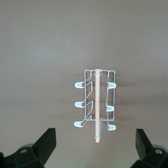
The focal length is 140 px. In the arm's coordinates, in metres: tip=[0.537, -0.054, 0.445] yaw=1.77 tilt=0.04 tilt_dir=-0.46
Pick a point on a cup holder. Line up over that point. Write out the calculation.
Cup holder: pixel (96, 105)
Spot straight below the gripper: (104, 87)
Gap right in the picture ≈ -0.022 m
Gap up in the picture ≈ -0.035 m
Picture right, in the arm's axes = (cos(yaw), sin(yaw)) = (cos(1.77), sin(1.77)) = (-0.198, 0.980)
Picture up, in the arm's axes = (-sin(yaw), cos(yaw)) = (-0.980, -0.198)
Move = gap right × picture right + gap up × picture up = -0.022 × (-0.198, 0.980) + (-0.035) × (-0.980, -0.198) = (0.039, -0.015) m
Target = tip + move = (0.537, -0.054) + (0.039, -0.015) = (0.576, -0.069) m
Distance to move = √(0.039² + (-0.015)²) = 0.042 m
Lined up to begin with (within 0.02 m)? 0.042 ≥ 0.02, so no
